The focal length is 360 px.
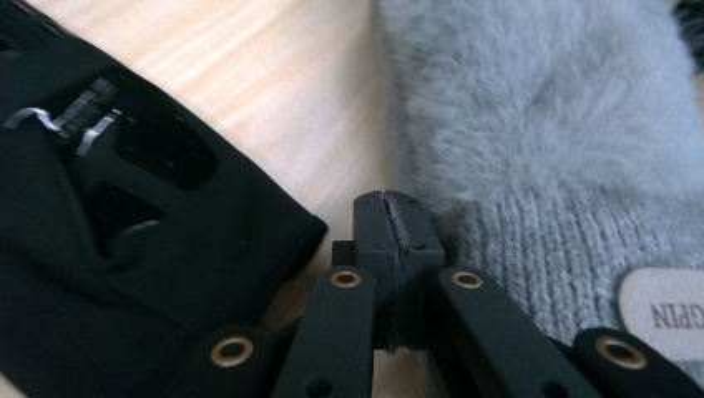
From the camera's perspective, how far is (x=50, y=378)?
9.9cm

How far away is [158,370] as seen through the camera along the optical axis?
105 mm

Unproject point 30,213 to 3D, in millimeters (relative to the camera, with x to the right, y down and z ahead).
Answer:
(-104, 4, 115)

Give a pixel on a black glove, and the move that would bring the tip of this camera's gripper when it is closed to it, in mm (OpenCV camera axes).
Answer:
(125, 216), offset (-88, -2, 11)

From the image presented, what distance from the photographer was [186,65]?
0.165 m

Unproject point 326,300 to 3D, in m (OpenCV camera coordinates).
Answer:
(-0.005, 0.019, 0.066)

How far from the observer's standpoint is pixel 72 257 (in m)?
0.111

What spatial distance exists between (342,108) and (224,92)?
5.4cm

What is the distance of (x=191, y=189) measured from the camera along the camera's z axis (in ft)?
0.430

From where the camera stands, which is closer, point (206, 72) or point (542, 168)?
point (542, 168)

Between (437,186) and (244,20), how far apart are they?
5.40 inches

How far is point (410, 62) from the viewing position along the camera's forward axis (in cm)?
12.4

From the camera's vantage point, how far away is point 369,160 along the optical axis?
15.7 centimetres

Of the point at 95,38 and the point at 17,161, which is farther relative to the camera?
the point at 95,38

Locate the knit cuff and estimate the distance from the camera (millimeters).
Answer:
(532, 249), 91 millimeters

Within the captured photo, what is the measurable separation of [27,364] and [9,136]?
0.078 meters

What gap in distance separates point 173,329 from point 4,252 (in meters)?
0.055

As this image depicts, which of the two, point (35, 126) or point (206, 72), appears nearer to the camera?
point (35, 126)

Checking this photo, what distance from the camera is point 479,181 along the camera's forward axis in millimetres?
99
